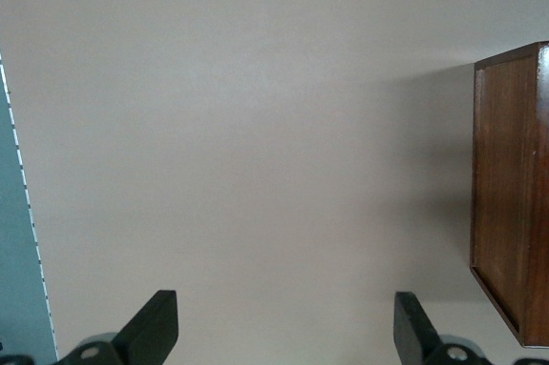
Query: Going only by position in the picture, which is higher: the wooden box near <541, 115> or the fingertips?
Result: the wooden box near <541, 115>
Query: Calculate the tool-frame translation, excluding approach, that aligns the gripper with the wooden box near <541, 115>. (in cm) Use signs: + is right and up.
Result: [25.2, 10.1]
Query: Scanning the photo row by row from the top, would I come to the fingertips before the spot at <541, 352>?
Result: yes
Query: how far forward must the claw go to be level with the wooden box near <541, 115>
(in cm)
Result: 22.7
